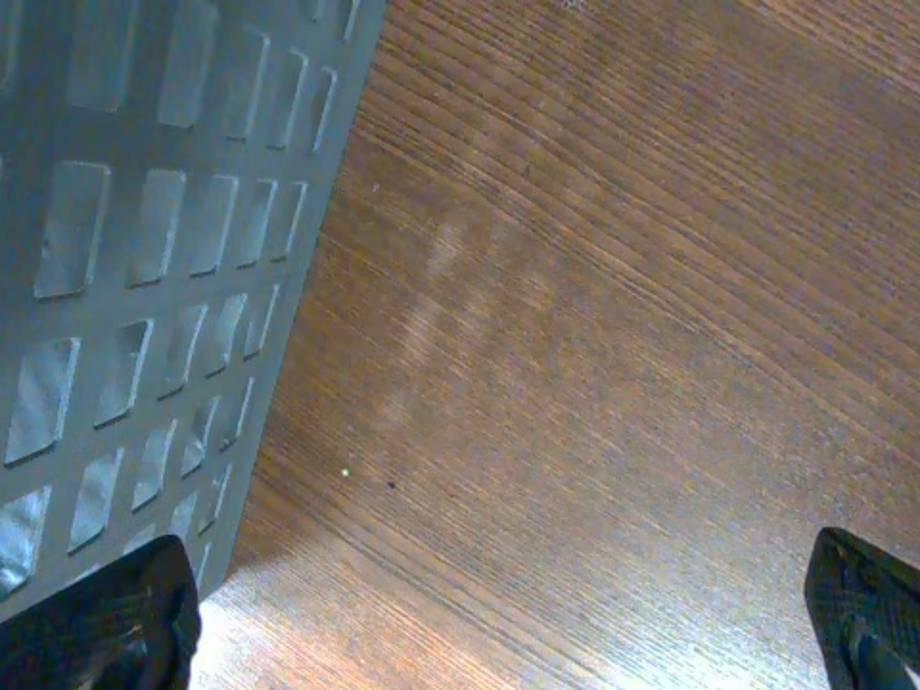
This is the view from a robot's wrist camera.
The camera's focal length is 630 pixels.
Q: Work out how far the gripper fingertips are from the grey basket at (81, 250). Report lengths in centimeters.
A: 9.7 cm
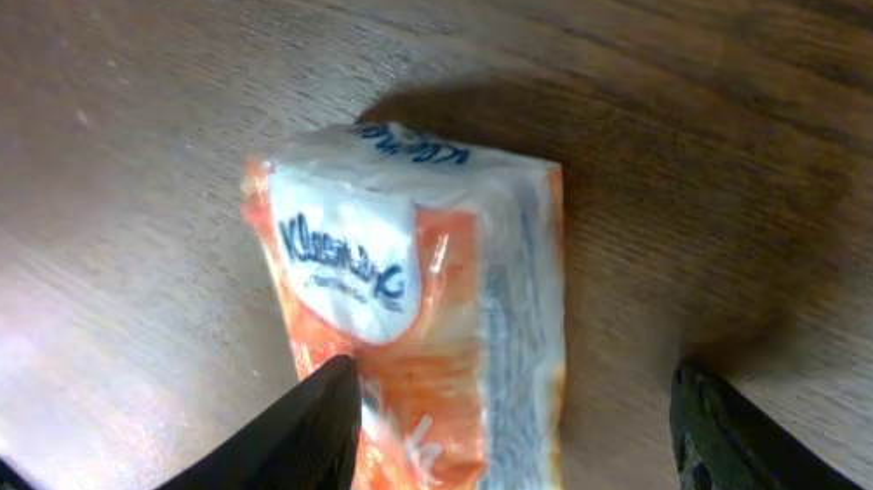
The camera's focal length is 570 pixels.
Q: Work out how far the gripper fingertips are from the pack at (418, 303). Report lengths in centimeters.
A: 2.8 cm
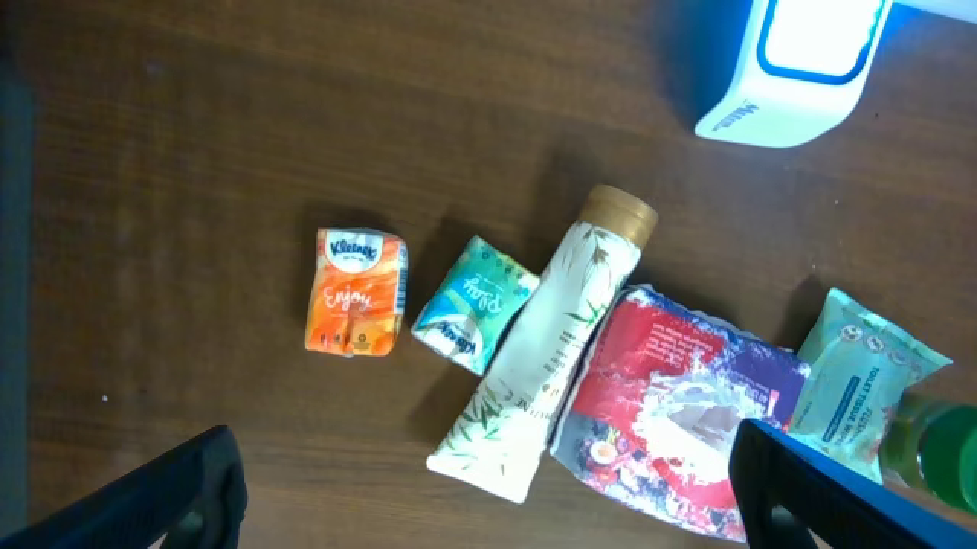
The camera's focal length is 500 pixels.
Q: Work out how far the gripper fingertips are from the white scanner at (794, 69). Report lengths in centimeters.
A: 32.7 cm
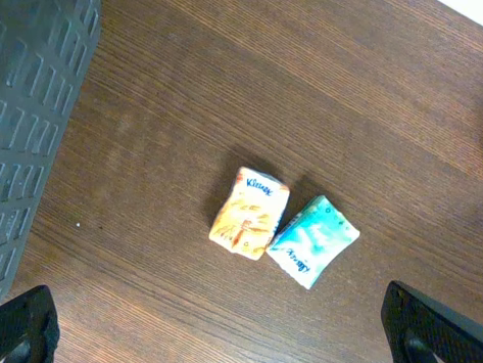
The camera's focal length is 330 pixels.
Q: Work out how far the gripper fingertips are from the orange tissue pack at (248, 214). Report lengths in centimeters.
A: 21.5 cm
